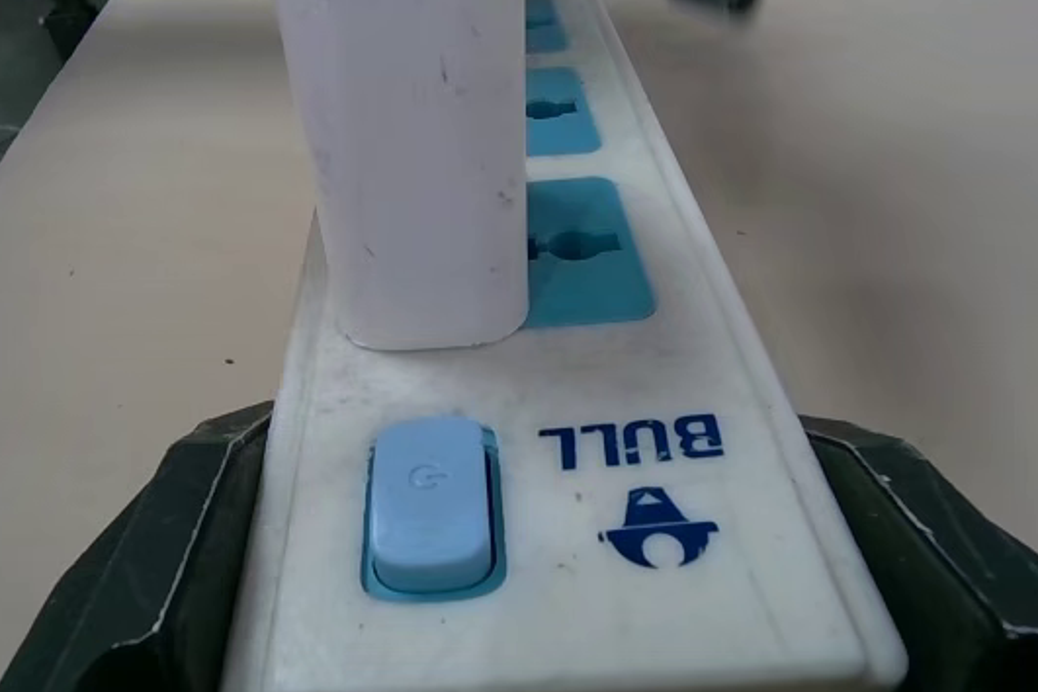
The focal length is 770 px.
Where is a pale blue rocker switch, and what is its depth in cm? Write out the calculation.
Location: (427, 501)
Endpoints: (425, 419), (432, 591)
Span in pixels = √((432 − 425)² + (591 − 419)²) = 172 px
Real span ≈ 1.6 cm
Distance from the camera = focal length × real span ÷ span in pixels = 770 × 1.6 ÷ 172 = 7.2 cm
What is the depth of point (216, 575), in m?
0.065
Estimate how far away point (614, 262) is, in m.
0.093
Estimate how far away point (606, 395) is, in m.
0.078
